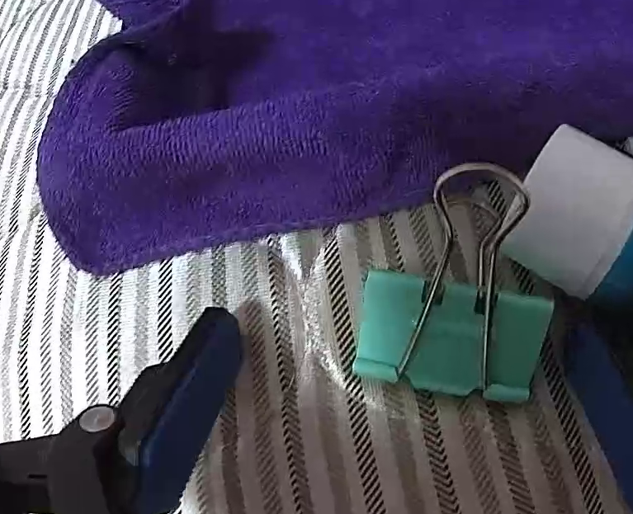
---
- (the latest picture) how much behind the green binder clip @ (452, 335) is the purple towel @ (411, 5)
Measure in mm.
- The purple towel @ (411, 5) sits 61 mm further back.
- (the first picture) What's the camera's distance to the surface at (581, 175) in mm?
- The camera is 96 mm from the surface at (581, 175).
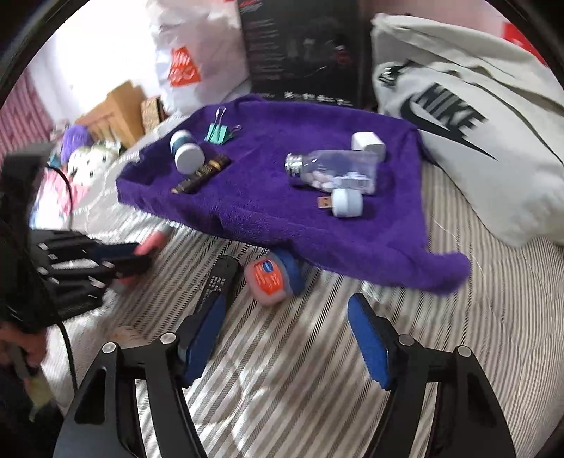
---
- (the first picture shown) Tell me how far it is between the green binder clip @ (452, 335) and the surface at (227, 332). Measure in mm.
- roughly 50 mm
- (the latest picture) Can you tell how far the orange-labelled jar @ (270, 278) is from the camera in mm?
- 139 mm or so.
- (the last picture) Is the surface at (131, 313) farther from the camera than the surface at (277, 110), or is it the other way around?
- That would be the surface at (277, 110).
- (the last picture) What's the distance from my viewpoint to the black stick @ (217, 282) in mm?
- It's 150 mm away.
